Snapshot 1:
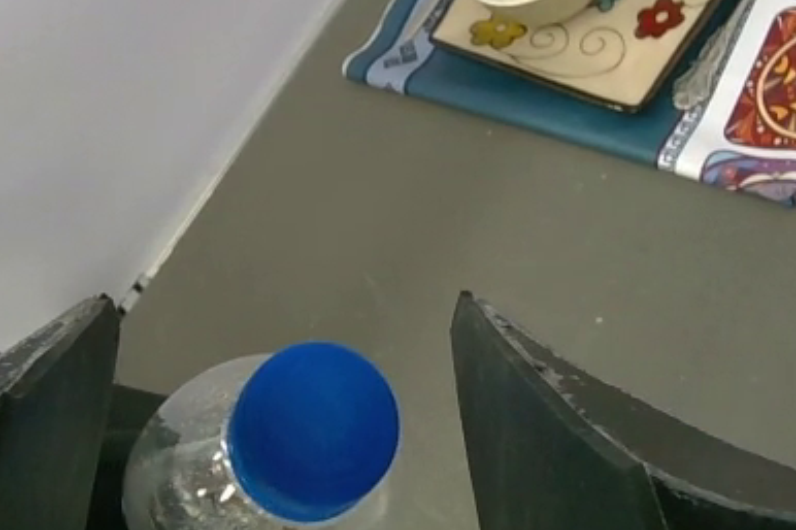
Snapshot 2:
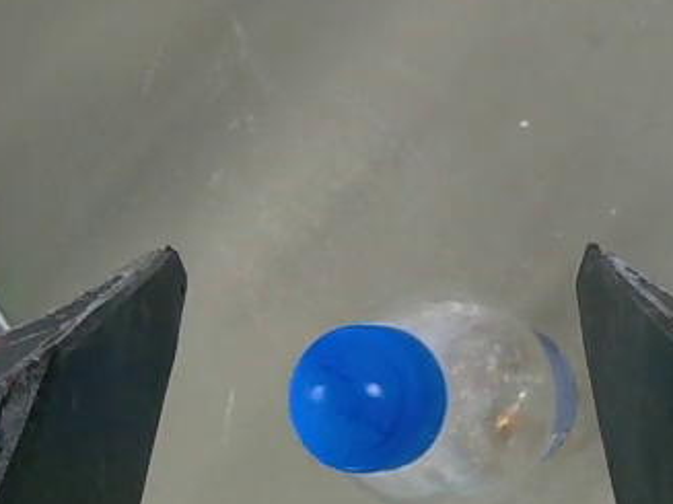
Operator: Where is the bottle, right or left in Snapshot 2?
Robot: right
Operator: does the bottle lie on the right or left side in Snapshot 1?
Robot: left
